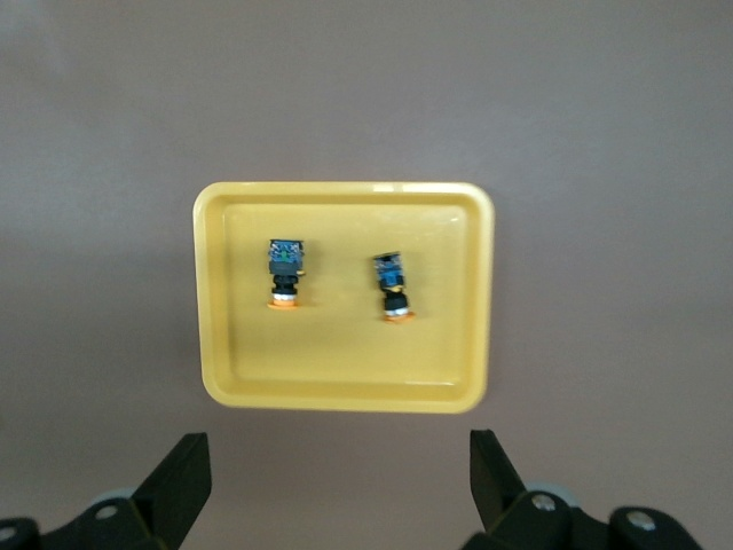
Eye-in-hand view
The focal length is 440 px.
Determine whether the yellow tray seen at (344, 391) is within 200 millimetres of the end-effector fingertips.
No
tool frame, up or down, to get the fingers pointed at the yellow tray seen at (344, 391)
Down
